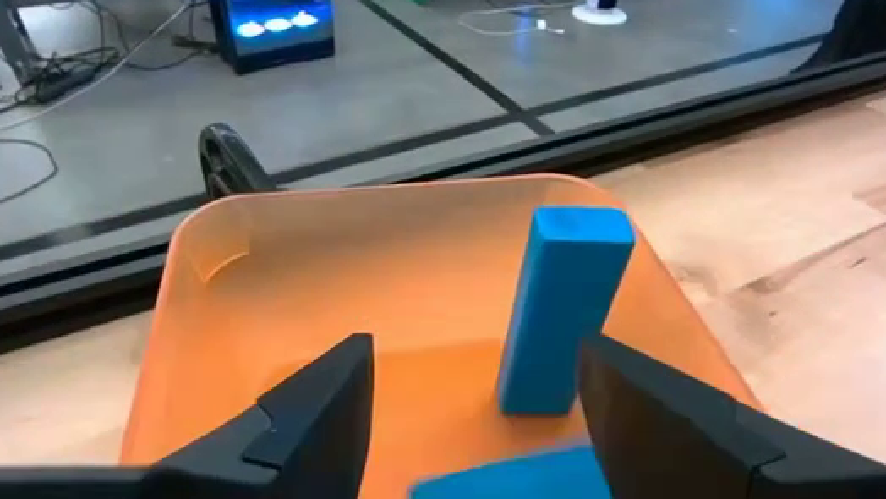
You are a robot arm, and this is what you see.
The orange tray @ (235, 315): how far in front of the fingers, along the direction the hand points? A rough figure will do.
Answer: 58 mm.
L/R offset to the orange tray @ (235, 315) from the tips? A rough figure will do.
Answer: Left: 69 mm.
